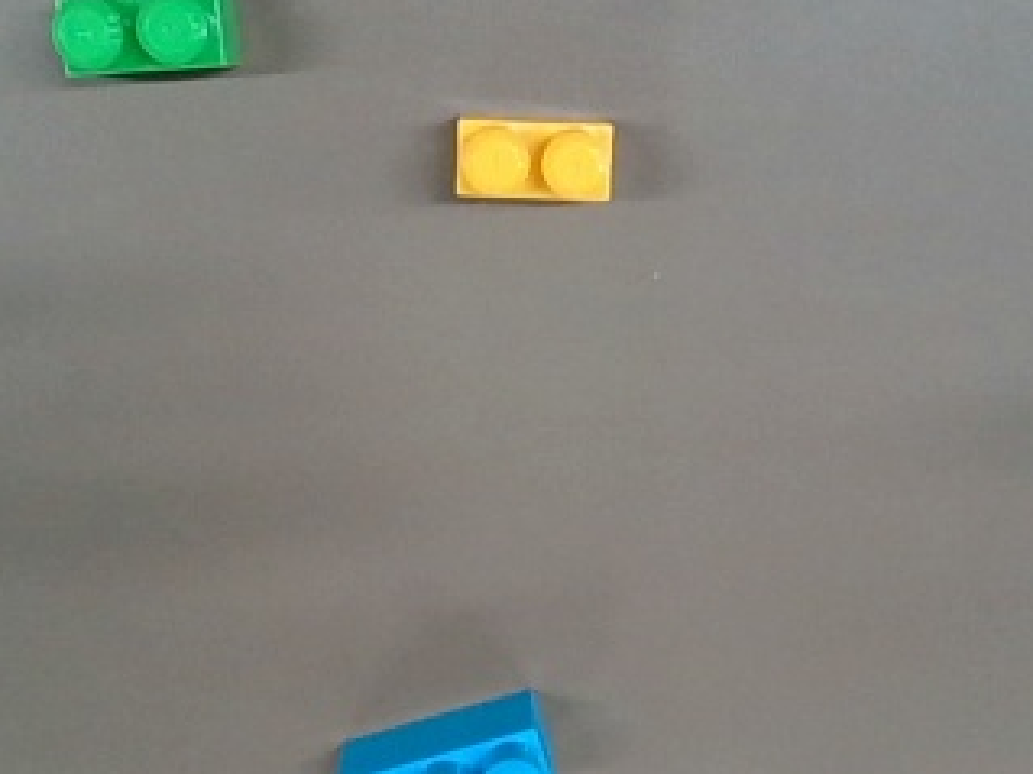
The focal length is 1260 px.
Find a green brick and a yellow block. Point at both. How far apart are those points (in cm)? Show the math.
Green brick: pixel (147, 30), depth ≈ 47.4 cm
Yellow block: pixel (506, 160), depth ≈ 49.5 cm
Gap across the image ≈ 14.3 cm
Depth gap = 49.5 - 47.4 = 2.1 cm
Straight-line distance = √(gap across the image² + depth gap²) = √(14.3² + 2.1²) = 14.5 cm
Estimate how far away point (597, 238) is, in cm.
54.7
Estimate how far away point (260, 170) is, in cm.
53.4
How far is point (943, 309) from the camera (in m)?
0.56
